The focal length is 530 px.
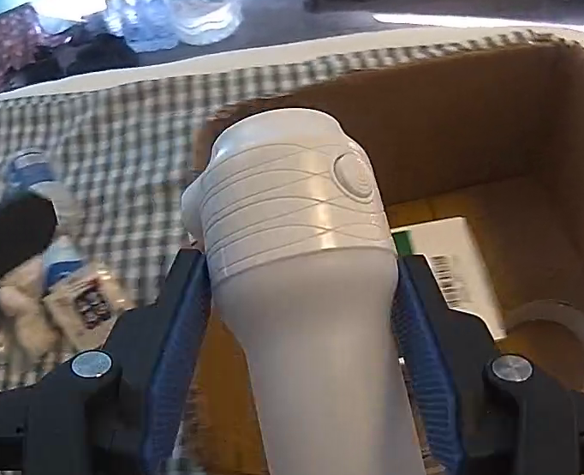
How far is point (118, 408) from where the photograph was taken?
0.076 metres

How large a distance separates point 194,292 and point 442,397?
0.174 feet

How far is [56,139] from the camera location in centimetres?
55.9

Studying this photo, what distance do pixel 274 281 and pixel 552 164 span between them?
362 mm

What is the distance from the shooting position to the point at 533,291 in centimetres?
37.9

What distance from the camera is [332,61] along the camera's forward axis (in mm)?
544

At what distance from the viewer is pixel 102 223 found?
0.494 meters

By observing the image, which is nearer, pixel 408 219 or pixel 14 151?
pixel 408 219

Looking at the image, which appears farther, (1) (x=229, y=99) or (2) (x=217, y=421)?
(1) (x=229, y=99)

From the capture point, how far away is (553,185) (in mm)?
398

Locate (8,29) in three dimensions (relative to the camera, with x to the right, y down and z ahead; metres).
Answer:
(-1.067, -0.718, 1.647)

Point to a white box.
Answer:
(444, 261)

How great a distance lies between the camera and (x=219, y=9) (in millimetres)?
1618

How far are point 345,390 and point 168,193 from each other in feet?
1.359

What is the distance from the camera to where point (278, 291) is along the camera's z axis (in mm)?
103

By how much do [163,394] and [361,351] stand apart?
0.135 feet

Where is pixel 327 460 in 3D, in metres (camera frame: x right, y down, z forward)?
(0.007, 0.045, 0.100)

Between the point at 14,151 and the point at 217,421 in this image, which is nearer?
the point at 217,421
